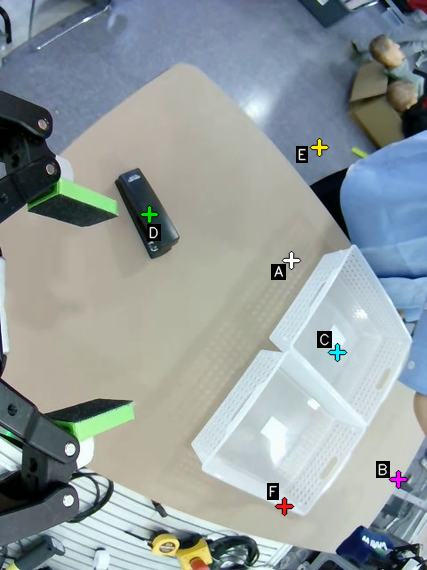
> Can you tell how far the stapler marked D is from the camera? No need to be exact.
39 cm
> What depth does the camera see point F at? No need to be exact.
47 cm
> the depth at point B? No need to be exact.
77 cm
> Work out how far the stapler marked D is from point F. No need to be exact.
52 cm
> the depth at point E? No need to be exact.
178 cm
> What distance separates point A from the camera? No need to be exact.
54 cm
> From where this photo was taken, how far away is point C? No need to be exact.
59 cm
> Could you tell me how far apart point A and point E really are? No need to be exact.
157 cm
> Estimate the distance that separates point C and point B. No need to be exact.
62 cm
